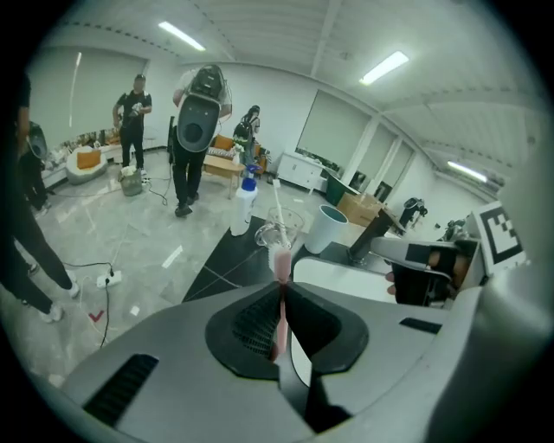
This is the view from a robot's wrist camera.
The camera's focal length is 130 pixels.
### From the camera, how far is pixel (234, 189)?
approximately 84.4 inches

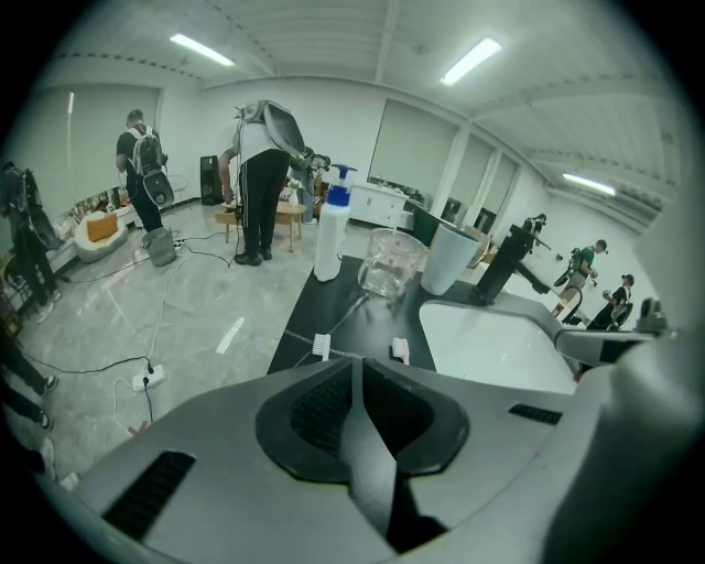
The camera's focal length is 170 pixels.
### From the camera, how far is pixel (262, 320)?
approximately 40.3 inches

